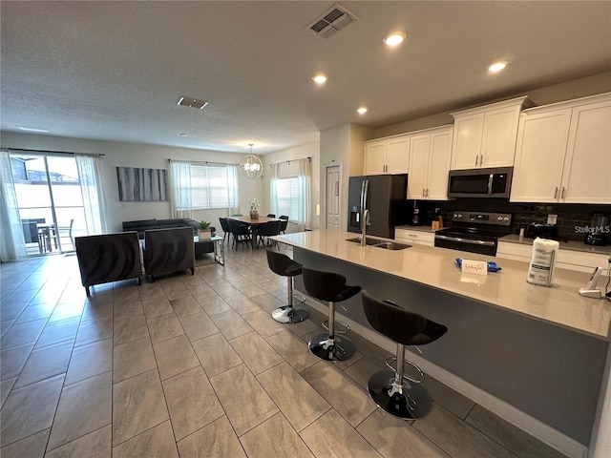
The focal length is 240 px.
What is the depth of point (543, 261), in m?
1.386
